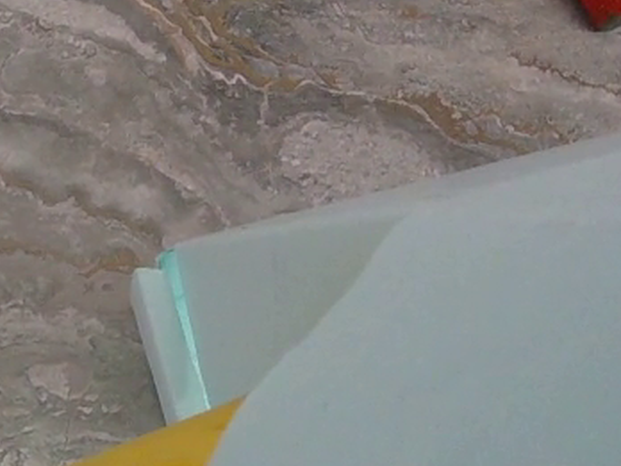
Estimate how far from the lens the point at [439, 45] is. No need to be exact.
25 cm

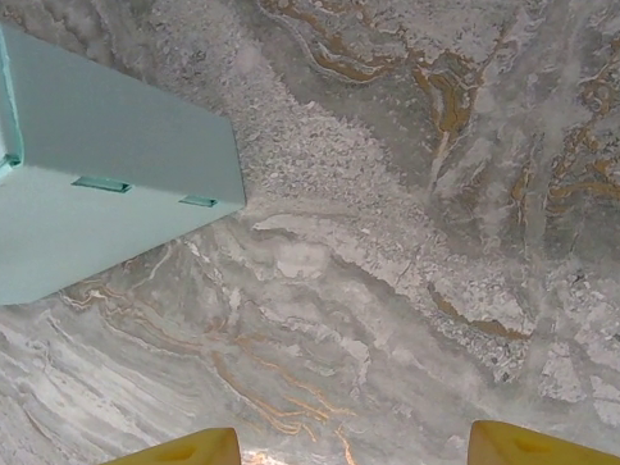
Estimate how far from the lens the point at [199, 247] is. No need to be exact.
23 cm

